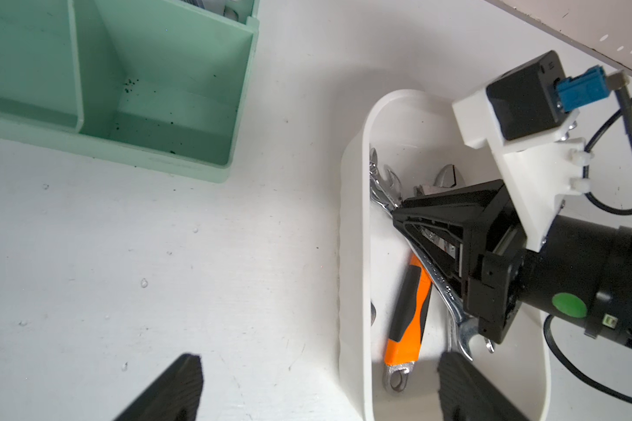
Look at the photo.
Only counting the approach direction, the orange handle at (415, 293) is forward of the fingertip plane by 133 mm.
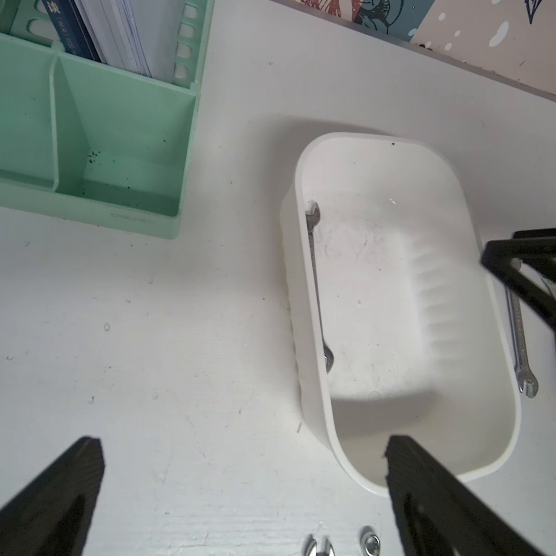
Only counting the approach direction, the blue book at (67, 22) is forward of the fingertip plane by 148 mm.
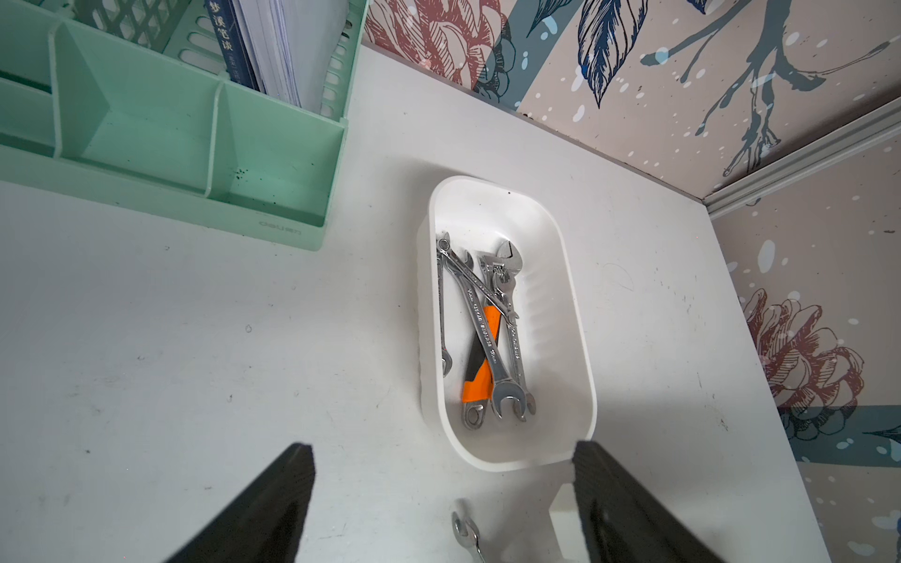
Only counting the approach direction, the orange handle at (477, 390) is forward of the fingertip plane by 165 mm.
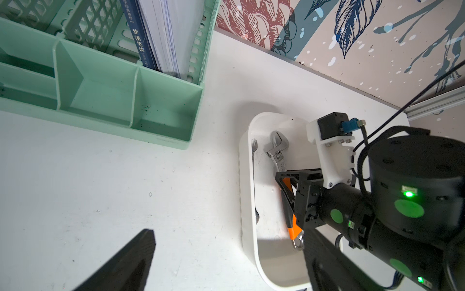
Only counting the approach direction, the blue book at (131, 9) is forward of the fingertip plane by 122 mm.
